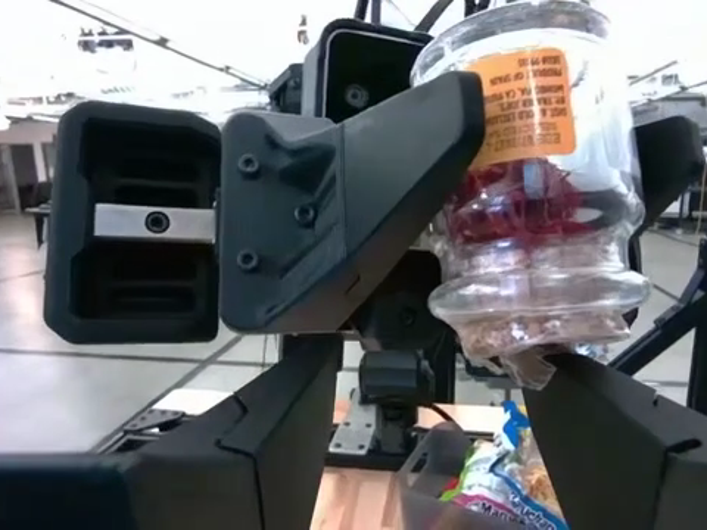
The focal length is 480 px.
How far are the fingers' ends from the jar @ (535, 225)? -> 4.4 centimeters
